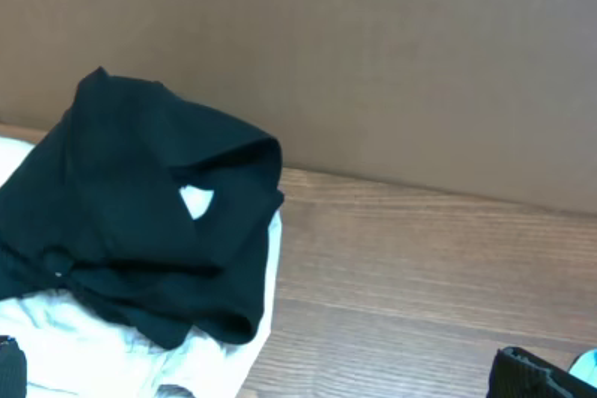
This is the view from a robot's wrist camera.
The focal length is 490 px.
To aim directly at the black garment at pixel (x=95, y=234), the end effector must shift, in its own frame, down.
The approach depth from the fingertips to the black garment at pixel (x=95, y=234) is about 219 mm.
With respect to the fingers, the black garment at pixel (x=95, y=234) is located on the left.
